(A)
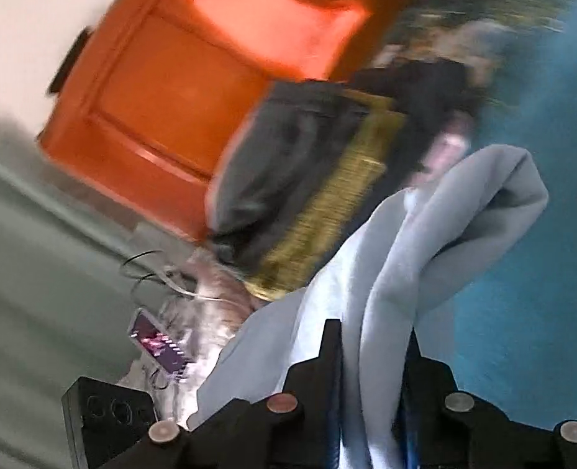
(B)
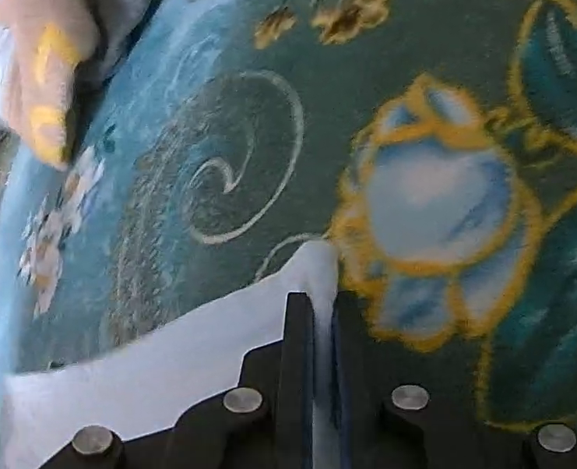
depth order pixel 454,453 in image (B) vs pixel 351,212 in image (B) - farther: pixel 351,212 in image (B)
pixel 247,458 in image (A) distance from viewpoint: 0.064 m
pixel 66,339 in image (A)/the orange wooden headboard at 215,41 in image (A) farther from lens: pixel 66,339 in image (A)
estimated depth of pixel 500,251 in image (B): 0.115 m
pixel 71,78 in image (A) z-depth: 0.746 m
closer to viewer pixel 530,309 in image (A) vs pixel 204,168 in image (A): pixel 530,309 in image (A)
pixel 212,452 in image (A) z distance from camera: 0.070 m
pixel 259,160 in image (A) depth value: 0.408 m
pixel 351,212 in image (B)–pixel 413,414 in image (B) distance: 0.089 m
